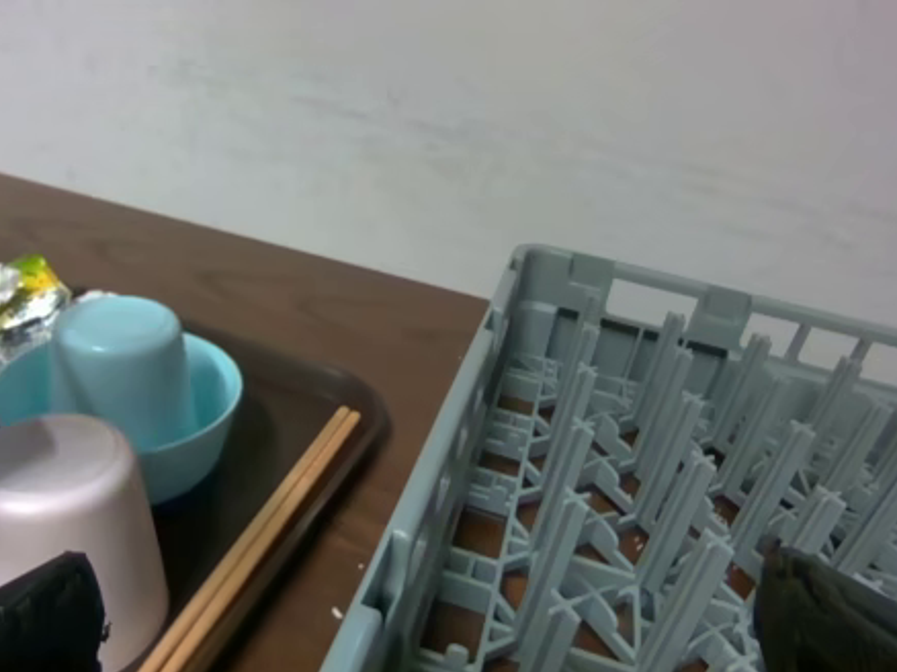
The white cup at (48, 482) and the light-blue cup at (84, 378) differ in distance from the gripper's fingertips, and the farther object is the light-blue cup.
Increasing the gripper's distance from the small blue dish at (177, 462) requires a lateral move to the right.
